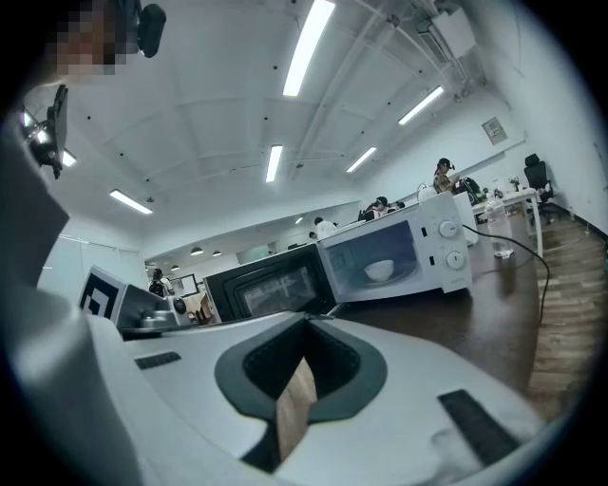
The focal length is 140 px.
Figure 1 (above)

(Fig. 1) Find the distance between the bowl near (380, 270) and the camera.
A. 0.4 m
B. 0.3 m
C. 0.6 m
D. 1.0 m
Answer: A. 0.4 m
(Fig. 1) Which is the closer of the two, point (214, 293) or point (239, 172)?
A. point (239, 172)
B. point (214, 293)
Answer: B. point (214, 293)
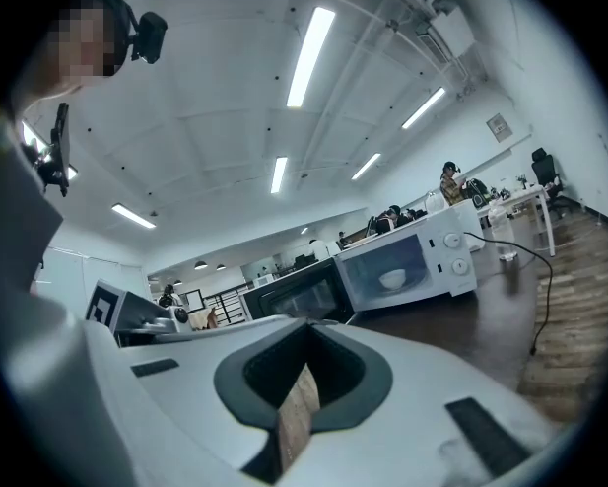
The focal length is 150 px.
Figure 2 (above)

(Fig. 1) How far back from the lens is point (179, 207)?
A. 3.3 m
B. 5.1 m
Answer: A. 3.3 m
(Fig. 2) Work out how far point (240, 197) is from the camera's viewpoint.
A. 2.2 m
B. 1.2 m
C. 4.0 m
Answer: C. 4.0 m
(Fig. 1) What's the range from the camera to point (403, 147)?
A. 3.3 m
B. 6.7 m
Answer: A. 3.3 m
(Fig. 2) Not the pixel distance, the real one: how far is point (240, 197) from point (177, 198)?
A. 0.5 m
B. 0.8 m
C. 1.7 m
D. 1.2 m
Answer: C. 1.7 m
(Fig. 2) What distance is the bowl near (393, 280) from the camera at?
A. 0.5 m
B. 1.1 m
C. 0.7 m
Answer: A. 0.5 m
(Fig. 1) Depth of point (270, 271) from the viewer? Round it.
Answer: 0.4 m
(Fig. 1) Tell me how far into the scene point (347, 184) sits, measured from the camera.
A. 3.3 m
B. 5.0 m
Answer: B. 5.0 m
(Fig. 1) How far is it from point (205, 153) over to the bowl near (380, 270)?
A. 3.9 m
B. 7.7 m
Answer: A. 3.9 m
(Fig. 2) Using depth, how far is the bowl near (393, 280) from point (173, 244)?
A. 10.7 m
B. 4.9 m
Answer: B. 4.9 m
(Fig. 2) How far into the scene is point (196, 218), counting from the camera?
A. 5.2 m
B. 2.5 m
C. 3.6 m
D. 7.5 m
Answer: C. 3.6 m
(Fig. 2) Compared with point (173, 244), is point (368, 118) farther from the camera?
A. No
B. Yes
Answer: A. No
